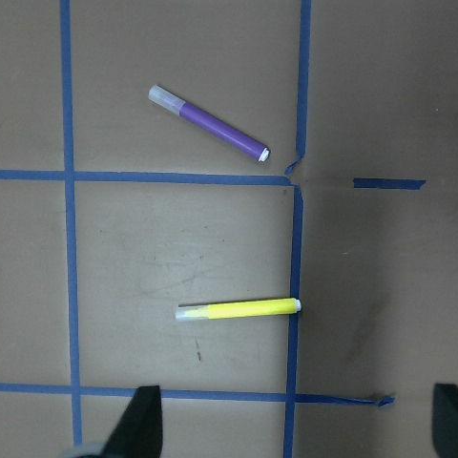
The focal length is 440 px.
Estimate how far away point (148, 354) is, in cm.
48.6
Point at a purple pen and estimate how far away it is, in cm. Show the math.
Location: (159, 95)
Opposite edges: (150, 90), (268, 156)
Apparent span = sqrt((268 - 150)^2 + (156 - 90)^2) = 135 px
Actual span ≈ 13.6 cm
Depth = focal length * actual span / apparent span = 440 * 13.6 / 135 = 44.3 cm
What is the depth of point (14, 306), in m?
0.482
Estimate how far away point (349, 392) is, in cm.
48.8
